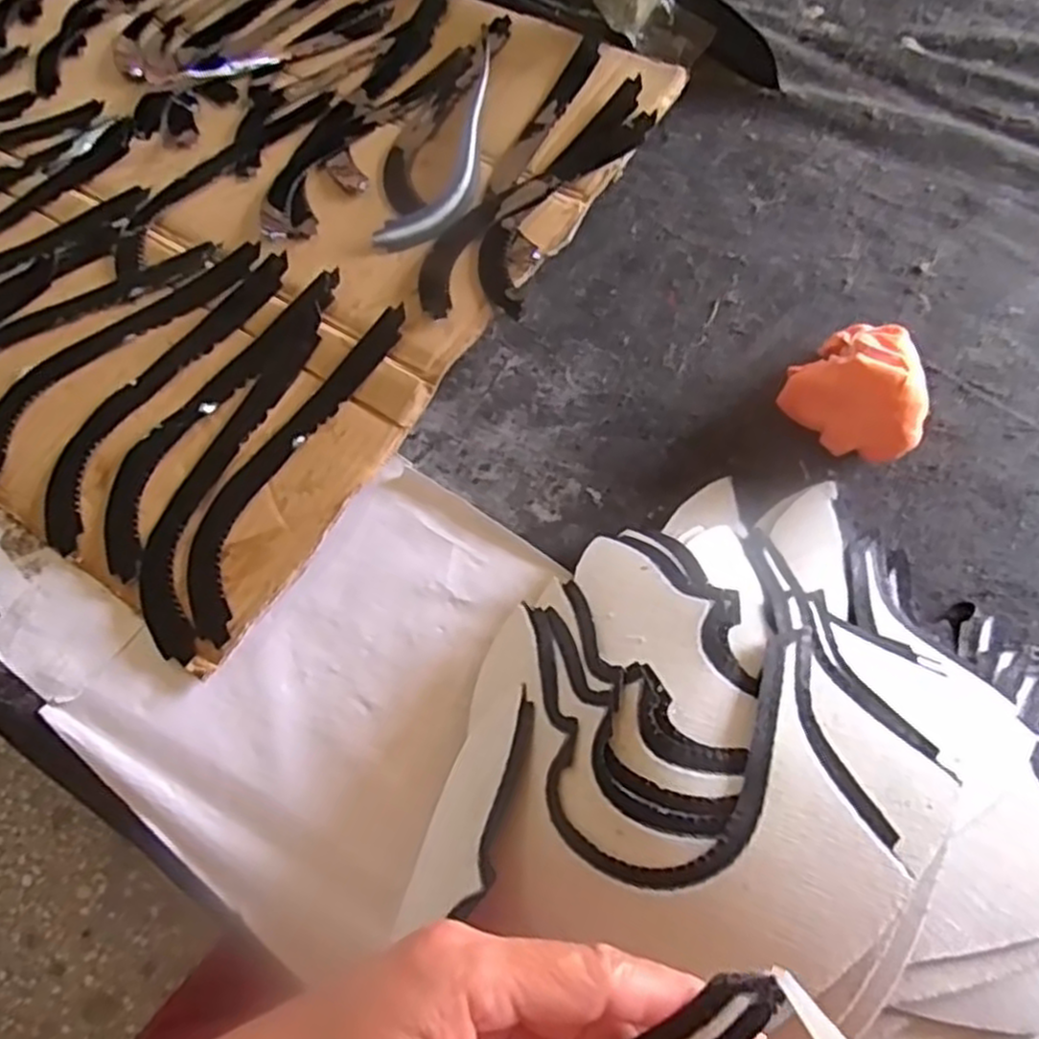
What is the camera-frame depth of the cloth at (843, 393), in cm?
36.9
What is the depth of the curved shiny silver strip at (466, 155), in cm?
48.2
